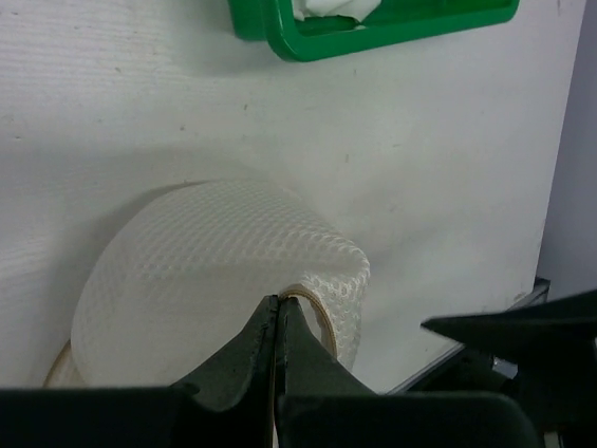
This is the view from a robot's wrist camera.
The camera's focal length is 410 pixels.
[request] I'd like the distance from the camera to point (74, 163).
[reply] ~20.8 centimetres
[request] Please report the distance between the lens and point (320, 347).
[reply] ~9.7 centimetres
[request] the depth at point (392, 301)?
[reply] ~41.8 centimetres
